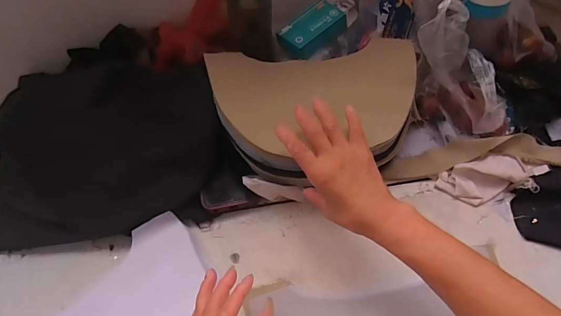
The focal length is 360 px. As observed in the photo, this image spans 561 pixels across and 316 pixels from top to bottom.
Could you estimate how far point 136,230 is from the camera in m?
0.462

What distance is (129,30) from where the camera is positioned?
617 mm

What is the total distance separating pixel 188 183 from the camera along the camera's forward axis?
1.641ft

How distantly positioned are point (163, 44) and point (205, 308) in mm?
437

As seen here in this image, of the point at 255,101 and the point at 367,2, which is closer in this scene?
the point at 255,101

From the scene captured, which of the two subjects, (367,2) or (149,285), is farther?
(367,2)

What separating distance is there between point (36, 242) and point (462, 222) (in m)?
0.559

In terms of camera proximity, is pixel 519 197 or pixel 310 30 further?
pixel 310 30

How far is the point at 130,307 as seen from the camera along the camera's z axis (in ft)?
1.369

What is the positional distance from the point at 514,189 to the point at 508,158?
0.043 m

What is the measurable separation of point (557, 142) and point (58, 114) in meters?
0.711

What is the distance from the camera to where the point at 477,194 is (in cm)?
46.0

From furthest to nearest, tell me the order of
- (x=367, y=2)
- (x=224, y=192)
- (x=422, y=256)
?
(x=367, y=2) > (x=224, y=192) > (x=422, y=256)

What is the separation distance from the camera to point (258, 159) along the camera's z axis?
1.468ft

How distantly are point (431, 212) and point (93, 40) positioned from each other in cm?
60.3

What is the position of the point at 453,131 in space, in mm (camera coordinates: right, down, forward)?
(252, -39, 505)

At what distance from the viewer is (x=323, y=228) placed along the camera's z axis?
46.7cm

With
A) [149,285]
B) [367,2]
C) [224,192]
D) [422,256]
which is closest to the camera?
[422,256]

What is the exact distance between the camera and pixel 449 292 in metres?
0.304

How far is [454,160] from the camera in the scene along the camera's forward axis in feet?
1.577

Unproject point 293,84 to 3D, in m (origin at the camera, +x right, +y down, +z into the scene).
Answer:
(0.018, -0.097, 0.474)

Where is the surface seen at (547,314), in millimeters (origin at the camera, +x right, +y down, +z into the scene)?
(207, 121, 264)

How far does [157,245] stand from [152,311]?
76 millimetres
